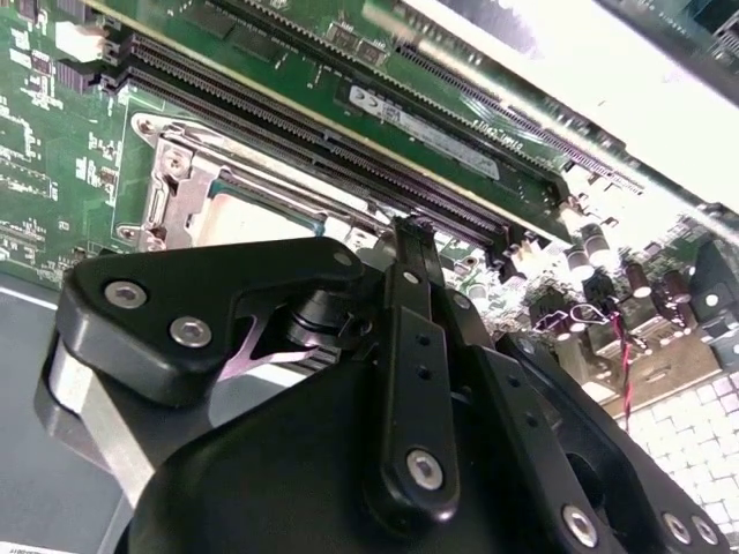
Prompt: What's the distance to the point at (193, 472) from the camera position, in inches? Digits only.
Response: 2

Prompt: Let me check the distance from the point at (277, 180) to the point at (225, 443). Answer in inches. Digits only.
Response: 4

Prompt: How far back from the lens is the point at (222, 54), in inches? Digits only.
Response: 4

Prompt: Tell me whether the point at (277, 180) is closer to the camera than the point at (407, 144). True or false?
Response: False

Prompt: For this image, determine the depth of the point at (96, 241). Answer in inches. Digits only.
Response: 8

Prompt: What's the length of the vector from the point at (407, 144) to the point at (96, 241), in inches? Digits only.
Response: 6

Prompt: Would the point at (343, 519) be more than 4.9 inches from the camera in this shot? True or false?
Response: False

Prompt: Please estimate how far the point at (343, 519) lies from the point at (222, 54). Answer in inches. Digits only.
Response: 4

